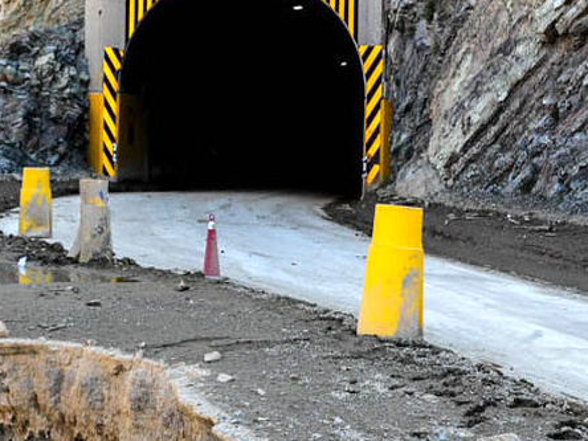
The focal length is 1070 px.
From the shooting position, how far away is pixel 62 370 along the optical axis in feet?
23.9

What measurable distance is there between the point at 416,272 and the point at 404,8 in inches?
606

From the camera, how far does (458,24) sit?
20.6 metres

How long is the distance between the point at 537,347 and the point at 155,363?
2863 mm

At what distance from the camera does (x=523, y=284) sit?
1122 centimetres

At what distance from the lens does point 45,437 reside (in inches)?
291

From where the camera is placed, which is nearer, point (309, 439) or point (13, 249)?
point (309, 439)

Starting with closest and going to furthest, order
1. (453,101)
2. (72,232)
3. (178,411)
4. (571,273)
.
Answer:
1. (178,411)
2. (571,273)
3. (72,232)
4. (453,101)

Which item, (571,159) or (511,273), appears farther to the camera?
(571,159)

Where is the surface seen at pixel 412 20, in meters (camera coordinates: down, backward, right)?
(-4.12, -21.89, 2.44)

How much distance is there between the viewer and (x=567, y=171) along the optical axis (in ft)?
51.1

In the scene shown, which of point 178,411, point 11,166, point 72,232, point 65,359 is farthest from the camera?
point 11,166

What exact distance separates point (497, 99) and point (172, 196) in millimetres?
7777

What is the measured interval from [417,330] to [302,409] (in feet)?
6.80

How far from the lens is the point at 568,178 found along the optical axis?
15.5 m

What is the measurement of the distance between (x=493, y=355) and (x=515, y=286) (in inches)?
141

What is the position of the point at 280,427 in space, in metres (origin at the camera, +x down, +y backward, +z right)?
(1.02, -5.37, -0.06)

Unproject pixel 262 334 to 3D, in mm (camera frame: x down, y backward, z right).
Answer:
(807, -7685, -213)

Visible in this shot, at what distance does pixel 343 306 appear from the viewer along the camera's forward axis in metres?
9.46

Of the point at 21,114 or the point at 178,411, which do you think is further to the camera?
the point at 21,114

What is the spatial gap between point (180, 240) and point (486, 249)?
4072mm

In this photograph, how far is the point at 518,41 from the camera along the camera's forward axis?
18074 mm

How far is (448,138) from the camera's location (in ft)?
63.4
